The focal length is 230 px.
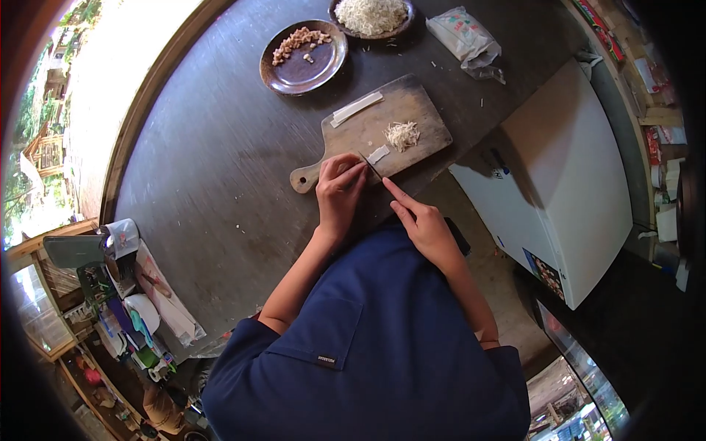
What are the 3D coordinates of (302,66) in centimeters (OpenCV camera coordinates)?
(-10.2, -31.1, 40.1)

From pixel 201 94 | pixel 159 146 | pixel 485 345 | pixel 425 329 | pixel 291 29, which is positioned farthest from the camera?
pixel 159 146

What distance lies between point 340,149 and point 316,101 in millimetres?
118

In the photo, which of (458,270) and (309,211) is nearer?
(458,270)

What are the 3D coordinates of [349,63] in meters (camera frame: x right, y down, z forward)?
(-0.003, -0.311, 0.397)

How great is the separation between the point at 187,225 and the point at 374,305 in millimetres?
577

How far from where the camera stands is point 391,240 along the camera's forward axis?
0.421 meters

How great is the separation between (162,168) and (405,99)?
71.7 cm

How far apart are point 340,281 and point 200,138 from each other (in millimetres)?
507

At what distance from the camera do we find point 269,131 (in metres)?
0.448

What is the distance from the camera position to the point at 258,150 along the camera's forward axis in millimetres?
460

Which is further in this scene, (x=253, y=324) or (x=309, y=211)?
(x=309, y=211)

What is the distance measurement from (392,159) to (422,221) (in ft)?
0.439

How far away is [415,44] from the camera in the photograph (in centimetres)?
36.7

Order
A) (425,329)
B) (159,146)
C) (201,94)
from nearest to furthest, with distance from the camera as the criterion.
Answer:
(425,329)
(201,94)
(159,146)

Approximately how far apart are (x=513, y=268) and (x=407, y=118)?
5.030ft

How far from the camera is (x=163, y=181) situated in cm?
52.7

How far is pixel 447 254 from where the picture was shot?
12.96 inches

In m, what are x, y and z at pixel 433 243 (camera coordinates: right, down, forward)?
(0.129, 0.049, 0.335)

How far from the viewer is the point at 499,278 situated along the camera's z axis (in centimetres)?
138.2

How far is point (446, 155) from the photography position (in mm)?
408

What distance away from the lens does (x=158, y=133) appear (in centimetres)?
49.9

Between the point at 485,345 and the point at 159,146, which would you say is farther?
the point at 159,146
